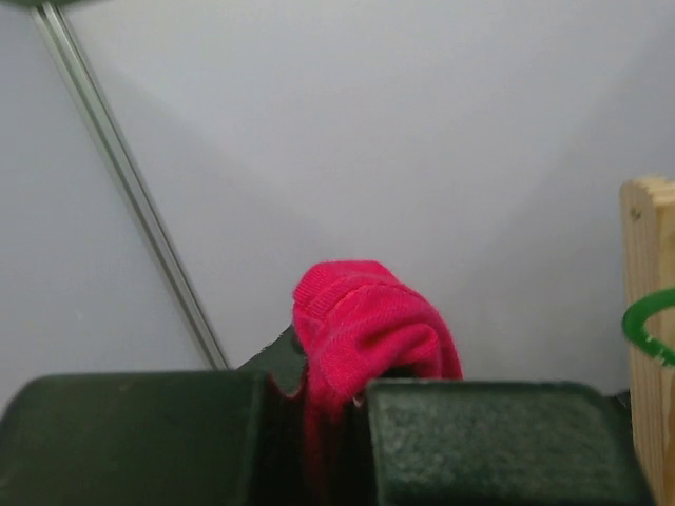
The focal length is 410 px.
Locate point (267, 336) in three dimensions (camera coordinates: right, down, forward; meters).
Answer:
(-0.130, 0.145, 0.743)

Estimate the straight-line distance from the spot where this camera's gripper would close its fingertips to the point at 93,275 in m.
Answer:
0.479

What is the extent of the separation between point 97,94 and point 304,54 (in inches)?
12.15

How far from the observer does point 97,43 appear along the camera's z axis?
0.577 m

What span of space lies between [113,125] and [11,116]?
0.148m

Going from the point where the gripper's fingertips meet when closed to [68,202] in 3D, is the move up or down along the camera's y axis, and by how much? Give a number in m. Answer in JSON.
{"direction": "up", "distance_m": 0.088}

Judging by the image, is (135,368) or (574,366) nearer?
(135,368)

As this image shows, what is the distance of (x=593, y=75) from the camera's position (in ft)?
2.077

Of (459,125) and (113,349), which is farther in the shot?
(459,125)

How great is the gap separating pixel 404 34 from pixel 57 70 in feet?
1.631

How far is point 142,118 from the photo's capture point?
2.007 ft

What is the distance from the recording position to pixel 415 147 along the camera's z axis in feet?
2.135

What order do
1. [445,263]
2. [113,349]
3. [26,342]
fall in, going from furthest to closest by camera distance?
[445,263] > [113,349] > [26,342]

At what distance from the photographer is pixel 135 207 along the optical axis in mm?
636

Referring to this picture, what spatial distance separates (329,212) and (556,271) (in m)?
0.426

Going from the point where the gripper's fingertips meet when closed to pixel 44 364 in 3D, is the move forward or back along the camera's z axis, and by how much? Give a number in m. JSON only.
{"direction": "forward", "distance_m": 0.259}

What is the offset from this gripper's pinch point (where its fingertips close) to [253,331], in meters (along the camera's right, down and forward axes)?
(-0.151, 0.115, 0.589)

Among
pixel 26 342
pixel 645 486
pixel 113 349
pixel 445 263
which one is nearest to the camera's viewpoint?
pixel 645 486

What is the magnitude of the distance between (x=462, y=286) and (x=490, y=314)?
0.278 ft

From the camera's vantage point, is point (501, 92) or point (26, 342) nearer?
point (26, 342)

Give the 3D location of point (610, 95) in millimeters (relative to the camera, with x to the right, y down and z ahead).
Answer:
(430, -256, 645)

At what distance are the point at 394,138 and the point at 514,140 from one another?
195 mm

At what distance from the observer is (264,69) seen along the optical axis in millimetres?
600

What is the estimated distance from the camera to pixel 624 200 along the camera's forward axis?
33.4 centimetres

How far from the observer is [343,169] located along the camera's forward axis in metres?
0.654

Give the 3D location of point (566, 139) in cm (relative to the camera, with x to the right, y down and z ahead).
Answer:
(37.1, -19.1, 66.3)

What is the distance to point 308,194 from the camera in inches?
26.13
